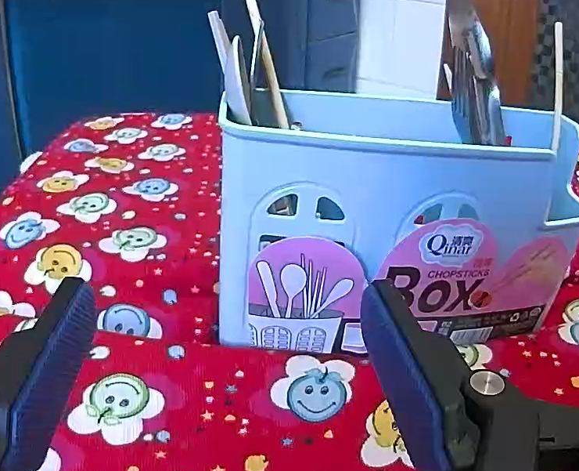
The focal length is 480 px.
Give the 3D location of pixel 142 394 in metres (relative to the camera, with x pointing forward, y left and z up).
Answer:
(0.199, 0.063, -0.072)

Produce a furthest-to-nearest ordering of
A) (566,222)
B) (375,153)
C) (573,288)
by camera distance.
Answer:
(573,288) > (566,222) > (375,153)

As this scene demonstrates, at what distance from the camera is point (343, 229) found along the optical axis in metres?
0.20

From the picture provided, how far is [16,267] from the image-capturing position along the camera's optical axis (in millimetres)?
259

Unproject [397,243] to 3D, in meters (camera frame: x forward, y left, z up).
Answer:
(0.199, -0.045, -0.004)

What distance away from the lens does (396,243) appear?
7.87 inches

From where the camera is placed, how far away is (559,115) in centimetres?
23.8

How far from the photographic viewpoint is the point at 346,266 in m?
0.20

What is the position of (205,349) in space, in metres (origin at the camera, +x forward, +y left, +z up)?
(0.227, 0.039, -0.056)

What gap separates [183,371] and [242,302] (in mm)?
42

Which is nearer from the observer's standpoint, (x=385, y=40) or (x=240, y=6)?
(x=240, y=6)

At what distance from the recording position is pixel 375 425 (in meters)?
0.20

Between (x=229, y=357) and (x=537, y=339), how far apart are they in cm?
16.3

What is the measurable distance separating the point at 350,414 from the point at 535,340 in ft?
0.38

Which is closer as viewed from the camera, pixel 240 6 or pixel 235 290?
pixel 235 290

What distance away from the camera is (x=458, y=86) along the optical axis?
0.718 ft

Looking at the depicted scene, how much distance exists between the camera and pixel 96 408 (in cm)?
18.9

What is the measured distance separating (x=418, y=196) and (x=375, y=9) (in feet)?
4.85

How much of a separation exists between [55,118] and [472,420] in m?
0.69

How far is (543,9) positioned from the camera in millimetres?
1184

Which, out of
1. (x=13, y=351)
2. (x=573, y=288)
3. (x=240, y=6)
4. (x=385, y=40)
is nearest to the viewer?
(x=13, y=351)

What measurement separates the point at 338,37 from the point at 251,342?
4.330ft

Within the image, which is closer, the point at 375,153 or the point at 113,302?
the point at 375,153
